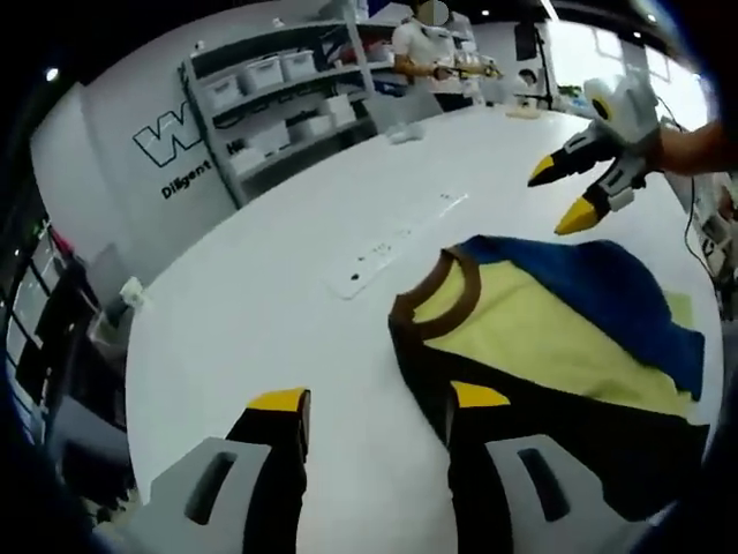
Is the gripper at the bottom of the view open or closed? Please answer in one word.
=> Open
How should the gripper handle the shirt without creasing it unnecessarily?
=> Grasp it gently by an edge and lift it slowly so that the fabric does not bunch up.
Checking: how far is the spot at [542, 335] from my camera right now? Measure in cm.
=> About 18.5 cm.
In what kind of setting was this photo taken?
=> An indoor workshop or laboratory.
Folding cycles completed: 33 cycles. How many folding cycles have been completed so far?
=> A total of 33 folding cycles have been completed.
